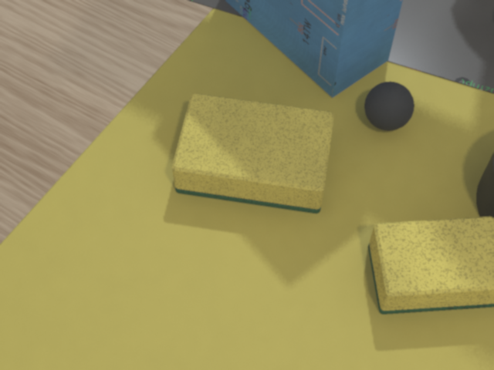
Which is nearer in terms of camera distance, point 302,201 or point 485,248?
point 485,248

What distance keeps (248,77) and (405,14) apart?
0.162 m

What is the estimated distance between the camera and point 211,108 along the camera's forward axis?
1.929 feet

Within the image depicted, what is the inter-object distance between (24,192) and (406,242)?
0.991 m

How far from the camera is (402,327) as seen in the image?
0.531 meters

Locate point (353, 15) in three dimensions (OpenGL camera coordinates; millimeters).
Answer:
(80, 127, -563)

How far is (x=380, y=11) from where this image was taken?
1.922 feet

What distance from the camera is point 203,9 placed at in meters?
1.614

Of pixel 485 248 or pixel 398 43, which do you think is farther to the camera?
pixel 398 43

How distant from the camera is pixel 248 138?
573 mm

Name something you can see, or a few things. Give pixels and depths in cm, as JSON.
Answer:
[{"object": "sponge", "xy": [433, 264], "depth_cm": 51.8}]

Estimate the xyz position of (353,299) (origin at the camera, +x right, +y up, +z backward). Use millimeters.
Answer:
(76, -82, -542)

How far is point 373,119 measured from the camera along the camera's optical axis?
23.67 inches

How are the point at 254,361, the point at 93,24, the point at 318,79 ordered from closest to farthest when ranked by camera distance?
the point at 254,361, the point at 318,79, the point at 93,24

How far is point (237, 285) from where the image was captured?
1.797 ft

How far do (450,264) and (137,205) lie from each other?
0.779 feet

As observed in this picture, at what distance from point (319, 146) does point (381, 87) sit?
0.077 meters

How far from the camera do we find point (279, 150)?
0.567m
